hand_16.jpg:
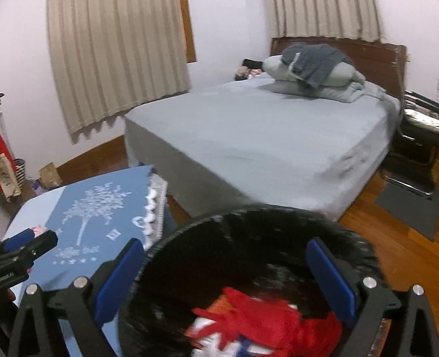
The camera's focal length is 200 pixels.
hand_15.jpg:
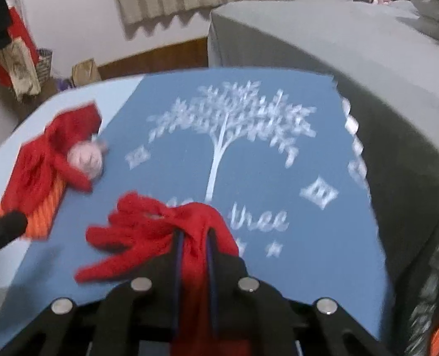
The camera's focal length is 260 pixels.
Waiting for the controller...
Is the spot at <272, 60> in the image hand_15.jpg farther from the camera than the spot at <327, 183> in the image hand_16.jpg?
yes
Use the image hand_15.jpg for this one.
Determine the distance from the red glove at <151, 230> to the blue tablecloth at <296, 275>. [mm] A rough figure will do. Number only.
102
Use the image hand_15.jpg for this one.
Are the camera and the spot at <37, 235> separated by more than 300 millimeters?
no
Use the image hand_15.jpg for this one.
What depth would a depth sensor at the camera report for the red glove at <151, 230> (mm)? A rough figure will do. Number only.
139
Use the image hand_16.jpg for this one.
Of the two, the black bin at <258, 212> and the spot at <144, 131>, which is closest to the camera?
black bin at <258, 212>
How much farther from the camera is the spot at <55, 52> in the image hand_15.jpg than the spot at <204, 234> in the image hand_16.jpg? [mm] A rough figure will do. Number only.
1289
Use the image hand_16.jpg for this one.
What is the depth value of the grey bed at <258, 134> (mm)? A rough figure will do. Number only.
749
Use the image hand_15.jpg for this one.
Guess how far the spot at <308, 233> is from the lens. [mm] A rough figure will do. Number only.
184
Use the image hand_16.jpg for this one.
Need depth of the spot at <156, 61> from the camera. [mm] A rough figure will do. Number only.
1971
